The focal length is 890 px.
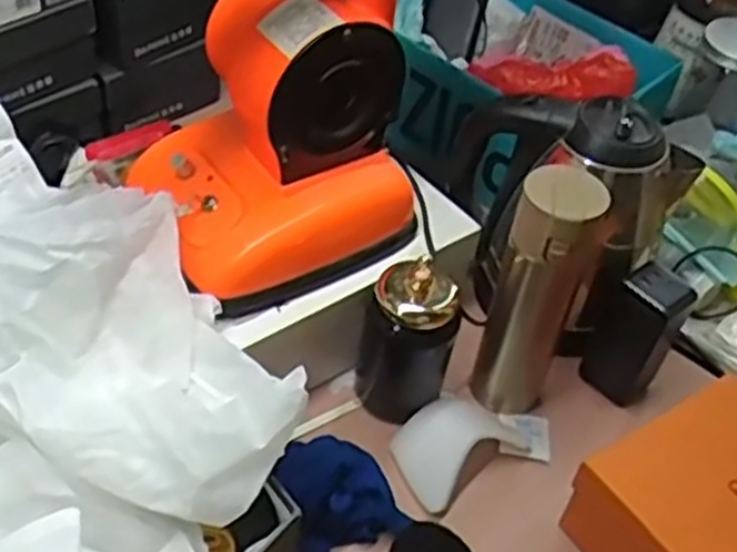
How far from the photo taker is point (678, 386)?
84.2cm

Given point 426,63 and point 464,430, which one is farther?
point 426,63

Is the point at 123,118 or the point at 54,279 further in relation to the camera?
the point at 123,118

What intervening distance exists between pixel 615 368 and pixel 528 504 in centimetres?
17.9

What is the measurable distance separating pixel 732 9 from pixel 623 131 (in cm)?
38.3

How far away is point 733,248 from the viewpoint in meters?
0.875

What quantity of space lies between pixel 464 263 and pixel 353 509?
0.274m

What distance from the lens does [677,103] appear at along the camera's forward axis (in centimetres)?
105.7

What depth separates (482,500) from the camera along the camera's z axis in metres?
0.714

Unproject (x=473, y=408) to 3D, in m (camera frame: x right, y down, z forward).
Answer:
(0.092, 0.116, 0.784)

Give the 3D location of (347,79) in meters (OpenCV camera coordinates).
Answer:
(-0.016, -0.150, 0.676)

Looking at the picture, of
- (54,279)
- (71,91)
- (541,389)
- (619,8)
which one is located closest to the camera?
(54,279)

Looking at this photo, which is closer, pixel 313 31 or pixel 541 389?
pixel 313 31

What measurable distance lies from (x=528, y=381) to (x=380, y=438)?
0.469ft

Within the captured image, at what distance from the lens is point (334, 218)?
2.343 feet

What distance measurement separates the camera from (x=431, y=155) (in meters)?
1.020

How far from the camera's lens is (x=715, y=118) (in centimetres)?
103.4

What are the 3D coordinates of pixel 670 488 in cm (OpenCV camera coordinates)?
(22.1, 15.5, 65.9)

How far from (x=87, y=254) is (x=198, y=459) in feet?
0.549

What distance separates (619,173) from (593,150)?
3.1cm

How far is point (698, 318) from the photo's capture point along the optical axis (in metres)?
0.887

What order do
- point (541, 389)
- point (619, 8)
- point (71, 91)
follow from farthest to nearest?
1. point (619, 8)
2. point (71, 91)
3. point (541, 389)

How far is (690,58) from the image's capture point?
39.80 inches
